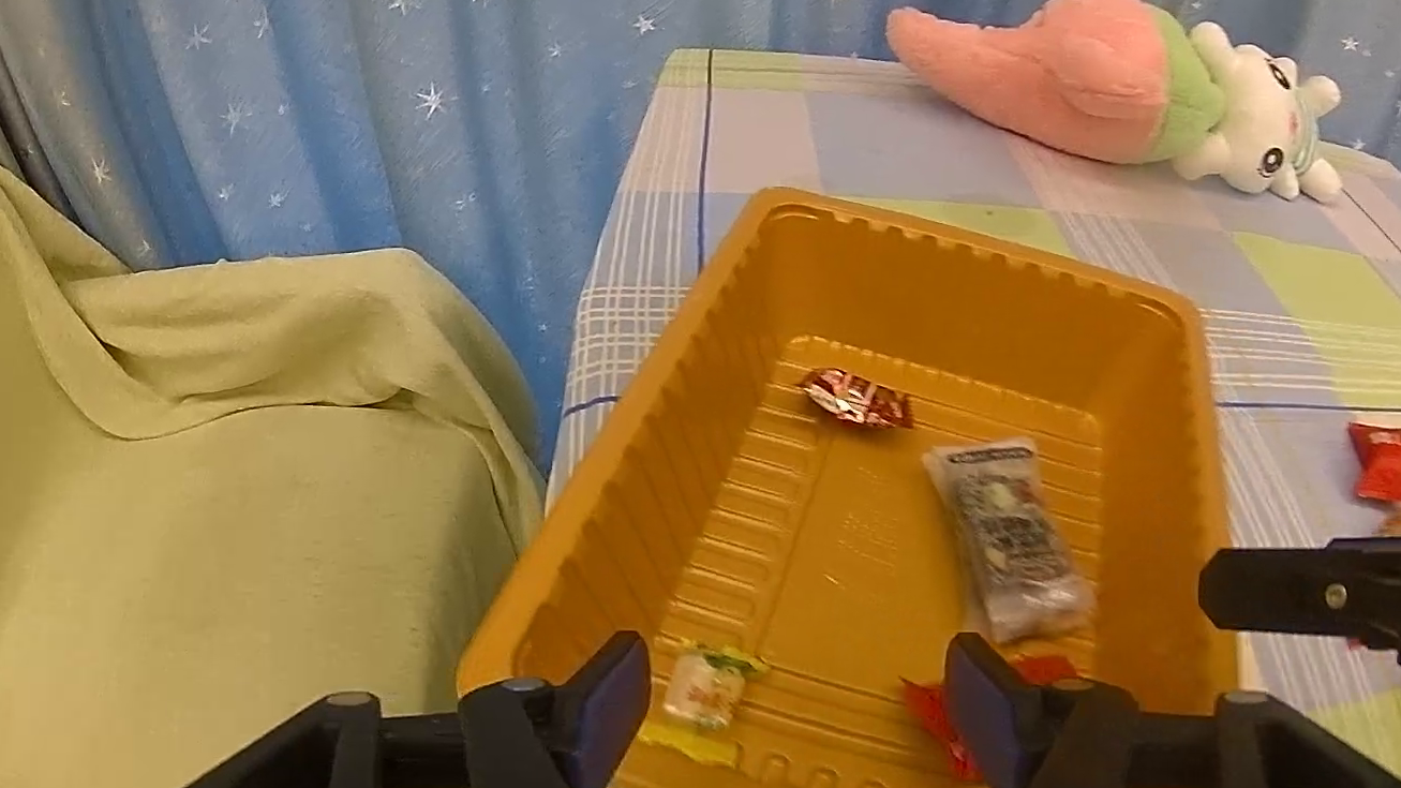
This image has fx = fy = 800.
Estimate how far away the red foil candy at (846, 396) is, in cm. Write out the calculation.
True size ≈ 5.1 cm
Endpoints: (802, 379), (913, 424)
Size in the image = √((913 − 802)² + (424 − 379)²) = 120 px
Distance from the camera = focal length × true size / size in the image = 800 × 5.1 / 120 = 34.0 cm
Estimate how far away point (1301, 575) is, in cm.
14.6
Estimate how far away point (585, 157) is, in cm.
78.2
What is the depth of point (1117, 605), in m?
0.29
